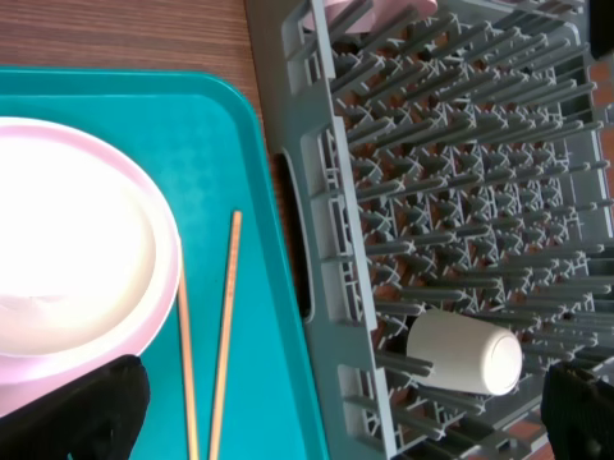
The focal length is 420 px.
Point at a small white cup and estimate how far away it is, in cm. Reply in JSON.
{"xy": [471, 349], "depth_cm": 35.4}
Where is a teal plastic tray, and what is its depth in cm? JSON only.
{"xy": [173, 116], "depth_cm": 33.9}
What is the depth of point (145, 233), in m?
0.31
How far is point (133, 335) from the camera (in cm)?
29.8
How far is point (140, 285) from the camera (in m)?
0.31
